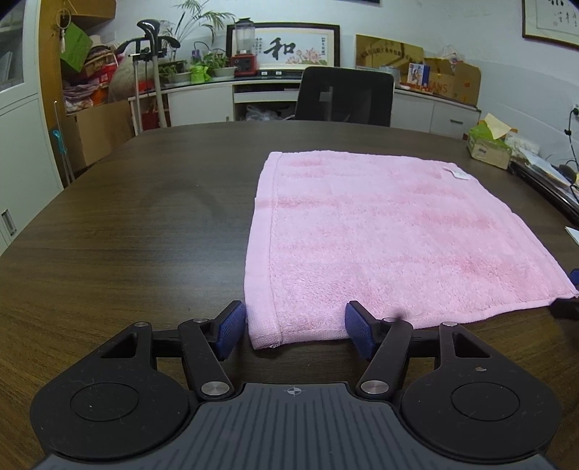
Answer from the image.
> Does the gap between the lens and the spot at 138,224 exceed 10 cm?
Yes
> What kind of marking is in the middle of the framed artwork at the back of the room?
A large dark calligraphy character
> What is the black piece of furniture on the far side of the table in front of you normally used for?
It is normally used for sitting on.
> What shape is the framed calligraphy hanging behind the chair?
Rectangular
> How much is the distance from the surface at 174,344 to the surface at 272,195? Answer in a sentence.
It comes to 21.8 cm.
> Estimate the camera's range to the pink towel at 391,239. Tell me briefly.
Approximately 22.7 cm.
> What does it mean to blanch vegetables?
Boil briefly, then cool quickly
